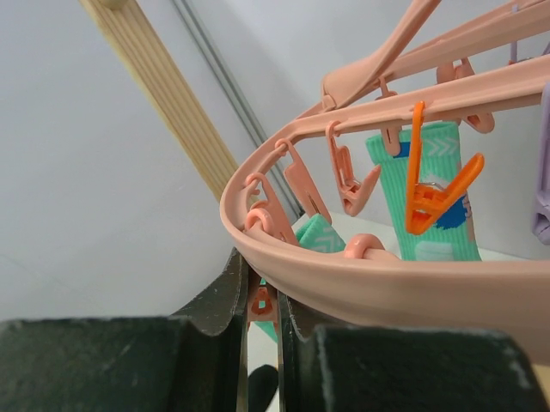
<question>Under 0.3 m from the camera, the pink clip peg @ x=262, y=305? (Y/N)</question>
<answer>Y</answer>
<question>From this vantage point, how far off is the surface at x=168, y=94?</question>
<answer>366 mm</answer>
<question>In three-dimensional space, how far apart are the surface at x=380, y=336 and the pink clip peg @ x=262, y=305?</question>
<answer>100 mm</answer>
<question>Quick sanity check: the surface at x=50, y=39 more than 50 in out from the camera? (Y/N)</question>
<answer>N</answer>
